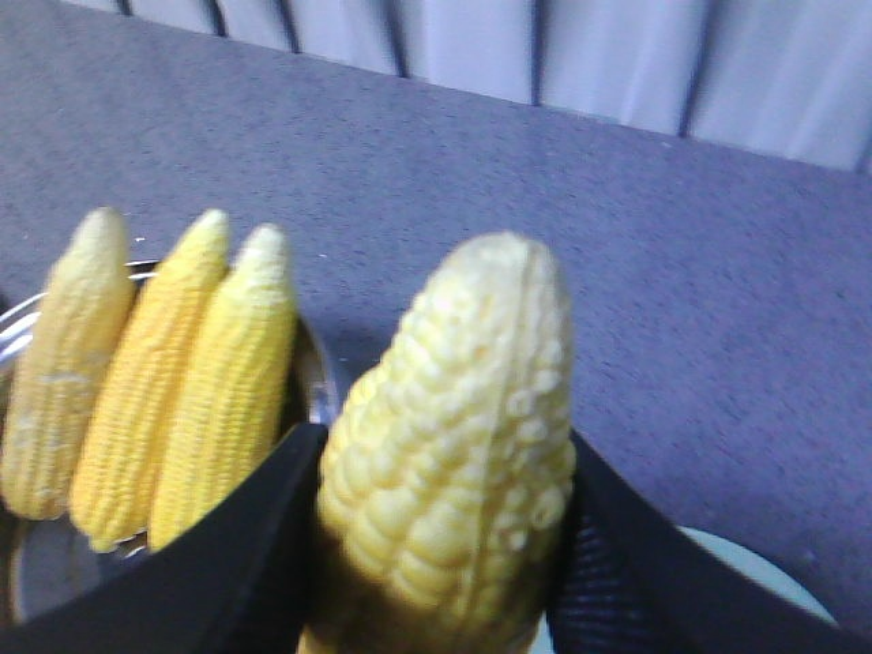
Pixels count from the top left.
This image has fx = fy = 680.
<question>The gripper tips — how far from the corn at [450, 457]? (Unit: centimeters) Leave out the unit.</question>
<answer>3.6</answer>
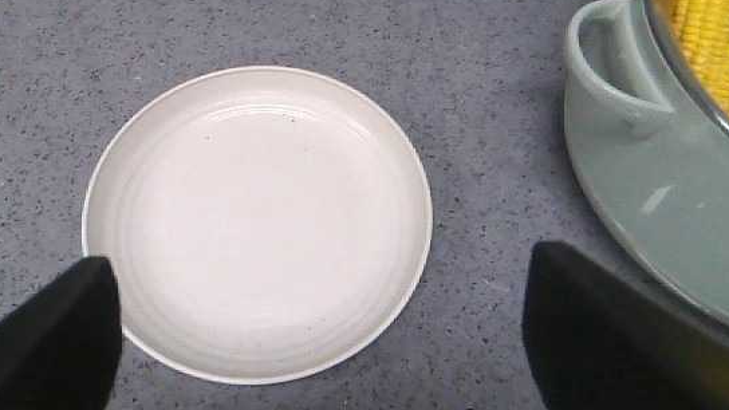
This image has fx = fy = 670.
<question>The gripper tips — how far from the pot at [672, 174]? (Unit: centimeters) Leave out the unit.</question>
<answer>25.9</answer>
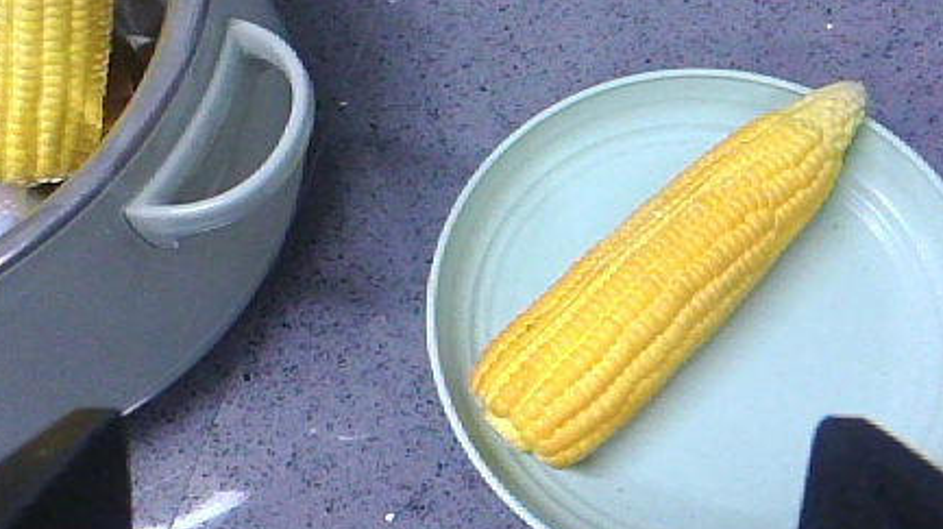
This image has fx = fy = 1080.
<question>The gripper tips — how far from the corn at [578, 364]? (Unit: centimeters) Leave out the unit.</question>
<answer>23.4</answer>
